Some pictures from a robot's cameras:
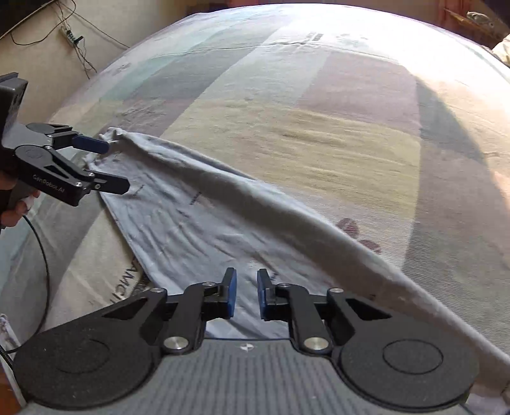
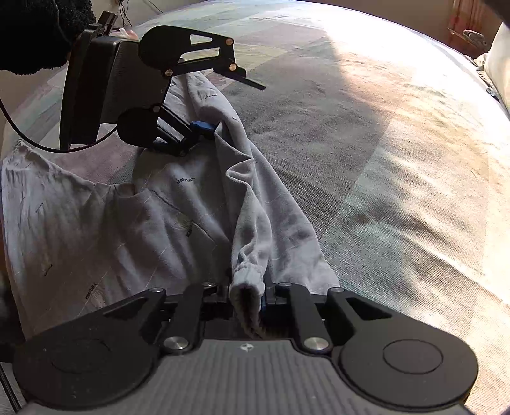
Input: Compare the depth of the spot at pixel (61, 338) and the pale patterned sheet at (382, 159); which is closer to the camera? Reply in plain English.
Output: The spot at pixel (61, 338) is nearer the lens.
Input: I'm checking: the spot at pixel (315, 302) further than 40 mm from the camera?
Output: Yes.
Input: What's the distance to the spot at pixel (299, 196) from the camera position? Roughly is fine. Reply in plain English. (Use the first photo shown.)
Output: I'd estimate 231 mm.
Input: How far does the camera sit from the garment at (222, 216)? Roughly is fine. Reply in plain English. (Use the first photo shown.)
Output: It's roughly 240 mm from the lens.
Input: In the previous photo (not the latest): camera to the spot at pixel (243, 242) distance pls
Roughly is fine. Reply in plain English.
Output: It's about 221 mm away.
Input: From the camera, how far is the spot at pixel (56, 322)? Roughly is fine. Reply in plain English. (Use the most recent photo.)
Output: The depth is 160 mm.
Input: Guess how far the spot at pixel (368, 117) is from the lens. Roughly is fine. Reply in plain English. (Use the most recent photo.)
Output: Somewhere near 256 mm.
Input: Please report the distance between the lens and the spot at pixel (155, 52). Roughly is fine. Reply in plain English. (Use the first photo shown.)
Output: Approximately 640 mm.
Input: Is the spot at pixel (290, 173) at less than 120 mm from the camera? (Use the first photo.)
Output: No.
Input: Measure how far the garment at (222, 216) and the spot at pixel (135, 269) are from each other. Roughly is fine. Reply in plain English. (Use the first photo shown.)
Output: Close to 112 mm.
